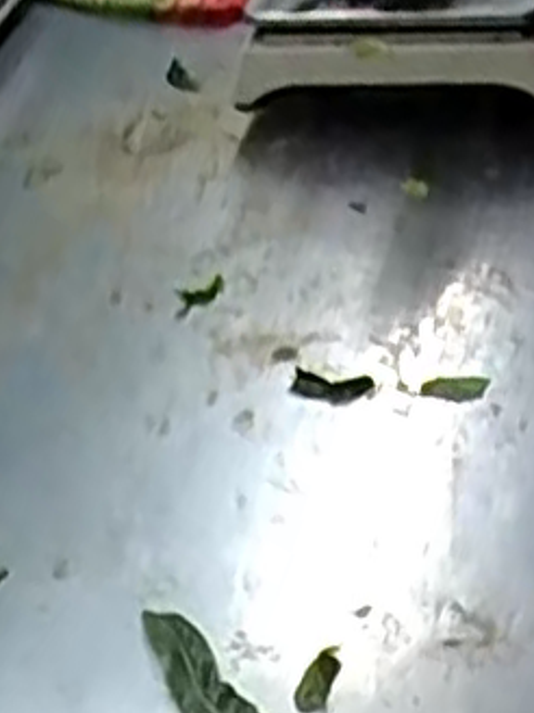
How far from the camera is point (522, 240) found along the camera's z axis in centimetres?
90.4

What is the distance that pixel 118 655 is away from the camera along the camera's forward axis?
652 millimetres

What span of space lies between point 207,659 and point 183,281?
0.34 m

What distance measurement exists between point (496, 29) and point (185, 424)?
401mm

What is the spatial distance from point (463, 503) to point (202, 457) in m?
0.16

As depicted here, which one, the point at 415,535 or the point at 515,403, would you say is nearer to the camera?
the point at 415,535

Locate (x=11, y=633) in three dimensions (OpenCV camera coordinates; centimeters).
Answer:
(-13.0, 14.3, 68.2)

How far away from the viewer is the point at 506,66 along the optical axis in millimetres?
969

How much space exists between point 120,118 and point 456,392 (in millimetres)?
469

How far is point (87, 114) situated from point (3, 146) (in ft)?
0.27

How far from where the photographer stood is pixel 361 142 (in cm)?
105.3

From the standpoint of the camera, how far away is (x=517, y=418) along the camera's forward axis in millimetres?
753

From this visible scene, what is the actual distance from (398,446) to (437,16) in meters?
0.38

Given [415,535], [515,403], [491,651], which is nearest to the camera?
[491,651]

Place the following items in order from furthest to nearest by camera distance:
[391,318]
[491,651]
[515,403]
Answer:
[391,318] → [515,403] → [491,651]

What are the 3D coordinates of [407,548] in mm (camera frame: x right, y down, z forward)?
(74, 102, 680)

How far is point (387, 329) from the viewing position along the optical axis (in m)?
0.83

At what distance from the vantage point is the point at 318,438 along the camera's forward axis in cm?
76.3

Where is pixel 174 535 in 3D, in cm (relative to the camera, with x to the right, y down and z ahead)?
(-5.0, 9.9, 71.8)

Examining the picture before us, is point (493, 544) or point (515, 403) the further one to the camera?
point (515, 403)

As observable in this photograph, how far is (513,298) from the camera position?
2.784 ft

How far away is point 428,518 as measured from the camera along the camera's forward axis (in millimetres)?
693
